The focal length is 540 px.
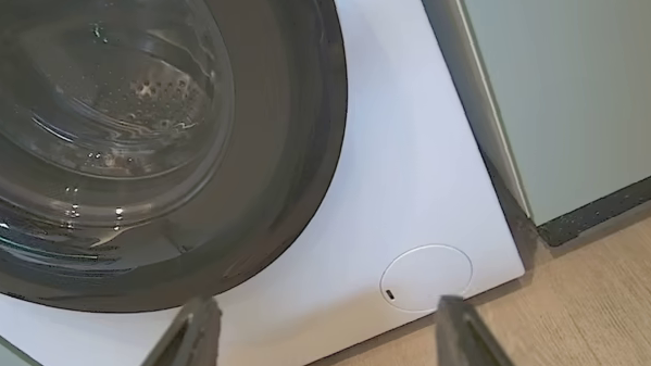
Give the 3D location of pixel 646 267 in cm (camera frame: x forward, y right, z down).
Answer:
(62.1, 37.5, 9.9)

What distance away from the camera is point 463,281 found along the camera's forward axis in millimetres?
656

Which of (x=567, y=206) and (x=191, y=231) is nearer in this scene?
(x=191, y=231)

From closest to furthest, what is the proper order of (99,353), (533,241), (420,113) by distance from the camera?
1. (420,113)
2. (99,353)
3. (533,241)

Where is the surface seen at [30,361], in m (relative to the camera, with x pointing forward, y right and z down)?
(0.678, -0.387, 0.234)

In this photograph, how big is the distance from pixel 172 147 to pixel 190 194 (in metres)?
0.051

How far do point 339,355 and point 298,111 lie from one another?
1.323 ft

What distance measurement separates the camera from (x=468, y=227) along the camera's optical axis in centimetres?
61.0

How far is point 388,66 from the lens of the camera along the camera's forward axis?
19.57 inches

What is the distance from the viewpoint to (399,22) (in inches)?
18.86

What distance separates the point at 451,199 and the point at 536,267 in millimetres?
198

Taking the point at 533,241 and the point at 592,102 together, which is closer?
the point at 592,102

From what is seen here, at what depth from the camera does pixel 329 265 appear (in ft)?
2.028

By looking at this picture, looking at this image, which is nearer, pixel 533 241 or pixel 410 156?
pixel 410 156

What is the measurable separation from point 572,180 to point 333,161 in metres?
0.291

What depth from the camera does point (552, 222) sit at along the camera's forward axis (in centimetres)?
63.8

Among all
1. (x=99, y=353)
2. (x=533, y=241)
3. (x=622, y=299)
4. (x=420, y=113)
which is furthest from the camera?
(x=533, y=241)

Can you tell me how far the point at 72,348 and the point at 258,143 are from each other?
39.0 cm

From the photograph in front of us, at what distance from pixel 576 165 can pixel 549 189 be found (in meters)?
0.038

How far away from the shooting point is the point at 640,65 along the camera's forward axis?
1.770 feet

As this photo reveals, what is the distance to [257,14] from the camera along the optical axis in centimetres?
43.2

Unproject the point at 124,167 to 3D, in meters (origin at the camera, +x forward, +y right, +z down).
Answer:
(0.547, -0.206, -0.015)

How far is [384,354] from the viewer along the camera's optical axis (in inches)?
27.56
